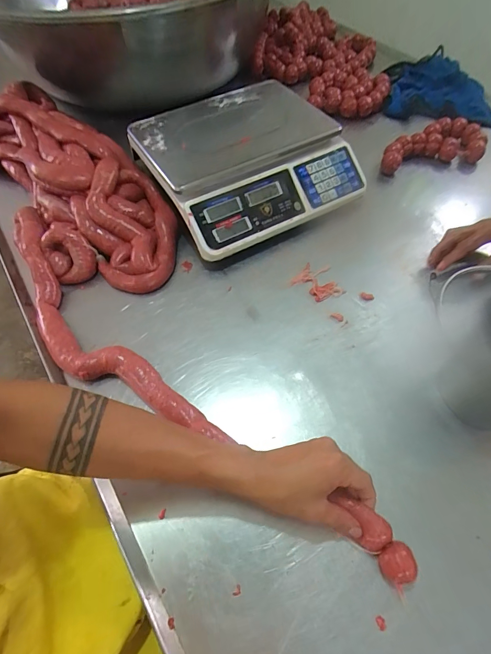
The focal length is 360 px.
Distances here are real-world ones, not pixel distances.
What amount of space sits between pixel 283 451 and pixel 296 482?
1.55 inches

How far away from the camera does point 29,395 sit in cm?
30.1

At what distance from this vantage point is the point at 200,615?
13.83 inches

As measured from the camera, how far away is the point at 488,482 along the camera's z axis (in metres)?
0.397

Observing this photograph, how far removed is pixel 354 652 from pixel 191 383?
0.341m

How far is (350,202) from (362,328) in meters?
0.265

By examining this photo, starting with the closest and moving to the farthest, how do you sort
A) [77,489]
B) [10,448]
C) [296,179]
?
[10,448] < [77,489] < [296,179]

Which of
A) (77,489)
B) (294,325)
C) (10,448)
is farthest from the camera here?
(294,325)

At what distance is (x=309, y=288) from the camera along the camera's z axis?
0.564 m

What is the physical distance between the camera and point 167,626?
1.139 feet

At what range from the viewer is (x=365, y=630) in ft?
1.097

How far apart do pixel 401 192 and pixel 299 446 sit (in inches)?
21.81

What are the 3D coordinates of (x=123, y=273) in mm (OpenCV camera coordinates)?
(-209, -91, 626)

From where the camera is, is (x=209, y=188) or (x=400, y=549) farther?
(x=209, y=188)

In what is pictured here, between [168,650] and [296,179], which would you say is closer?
[168,650]

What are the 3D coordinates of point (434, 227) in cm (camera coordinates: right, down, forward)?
(34.0, -17.8, 63.6)

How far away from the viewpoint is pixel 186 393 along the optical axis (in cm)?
48.4

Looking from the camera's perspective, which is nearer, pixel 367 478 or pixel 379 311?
pixel 367 478

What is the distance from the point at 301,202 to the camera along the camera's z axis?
2.004 ft

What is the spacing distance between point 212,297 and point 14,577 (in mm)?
406

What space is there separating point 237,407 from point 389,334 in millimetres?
244

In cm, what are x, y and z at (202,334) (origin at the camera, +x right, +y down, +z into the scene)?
(-6.5, 1.1, 54.4)

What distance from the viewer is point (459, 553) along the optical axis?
370mm
